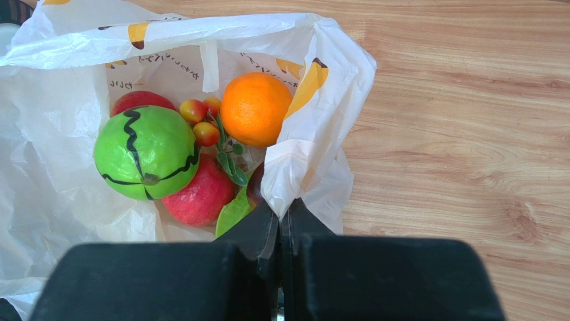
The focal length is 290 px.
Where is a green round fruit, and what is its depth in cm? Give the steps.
Location: (147, 148)
Endpoints: (127, 110), (164, 196)
Size in the image = sqrt((164 - 127)**2 + (196 - 110)**2) = 94 px
Actual size ~ 7.3 cm
Distance = focal length * actual size / size in the image = 290 * 7.3 / 94 = 22.5 cm
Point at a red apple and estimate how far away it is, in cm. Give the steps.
Location: (194, 205)
Endpoints: (179, 220), (223, 170)
Size in the image = sqrt((223 - 179)**2 + (220 - 170)**2) = 67 px
Actual size ~ 6.9 cm
Distance = focal length * actual size / size in the image = 290 * 6.9 / 67 = 29.9 cm
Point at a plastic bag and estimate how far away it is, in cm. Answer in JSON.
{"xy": [98, 49], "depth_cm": 17.3}
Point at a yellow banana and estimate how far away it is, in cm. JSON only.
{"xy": [317, 74], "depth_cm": 13.4}
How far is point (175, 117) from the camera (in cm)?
23.7
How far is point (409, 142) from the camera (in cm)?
31.8
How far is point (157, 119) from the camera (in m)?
0.22
